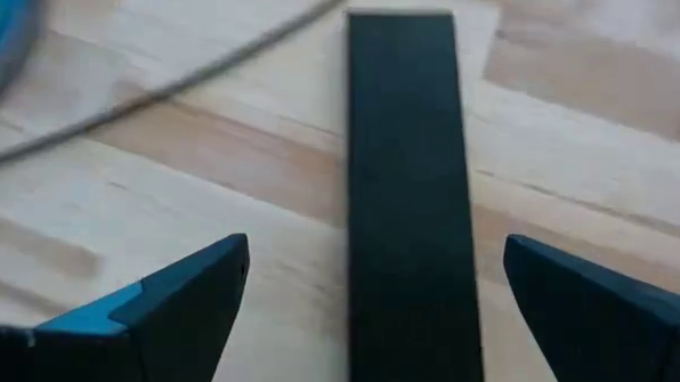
camera to the ziptie at (166, 90) distance pls
About 164 millimeters

What is the distance between the camera and the flat black strip at (413, 198)?
About 147 millimeters

For this image, is the point at (393, 240) less than 200 millimeters away from the camera?
Yes

